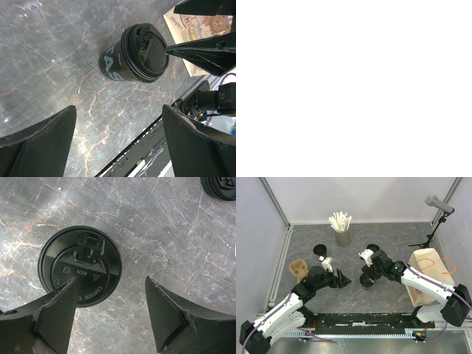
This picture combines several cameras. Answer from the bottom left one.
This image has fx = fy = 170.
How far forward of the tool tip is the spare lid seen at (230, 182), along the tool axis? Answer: Around 0.179 m.
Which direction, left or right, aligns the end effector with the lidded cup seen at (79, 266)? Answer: Left.
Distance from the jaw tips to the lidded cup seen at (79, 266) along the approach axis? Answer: Around 0.022 m.
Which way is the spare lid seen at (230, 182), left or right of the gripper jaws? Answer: Right.
